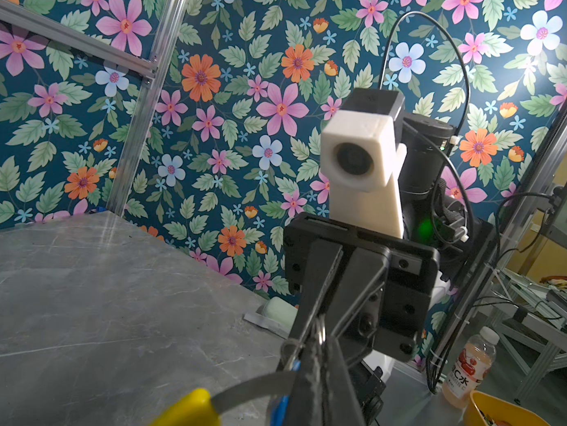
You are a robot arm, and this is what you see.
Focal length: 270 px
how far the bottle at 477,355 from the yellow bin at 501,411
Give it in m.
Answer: I'd say 0.151 m.
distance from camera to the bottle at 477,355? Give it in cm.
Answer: It's 65.9 cm away.
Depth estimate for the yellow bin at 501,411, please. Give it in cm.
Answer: Approximately 67.0 cm.
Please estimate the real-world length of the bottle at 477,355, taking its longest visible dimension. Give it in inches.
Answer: close to 7.8 in
